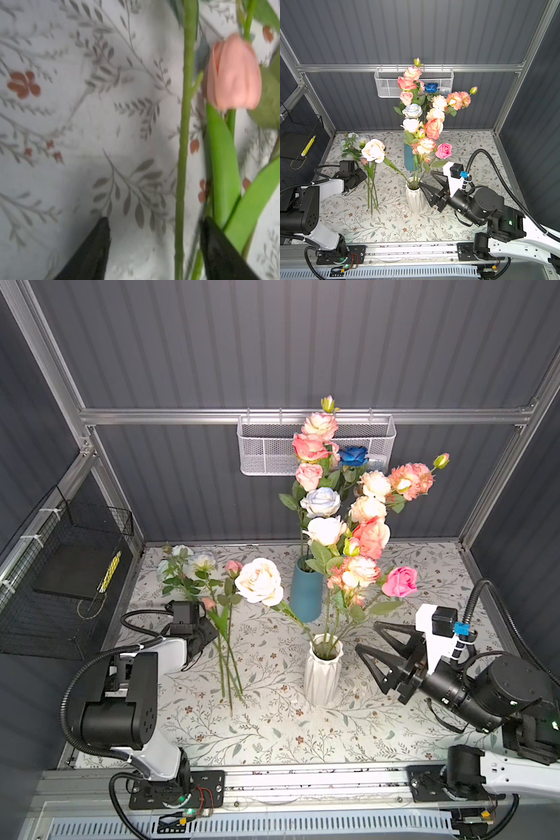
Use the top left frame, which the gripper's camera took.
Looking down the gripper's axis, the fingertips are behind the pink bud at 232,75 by 2 in.
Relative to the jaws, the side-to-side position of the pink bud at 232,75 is 2 in right.
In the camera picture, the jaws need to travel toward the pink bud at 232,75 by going up.
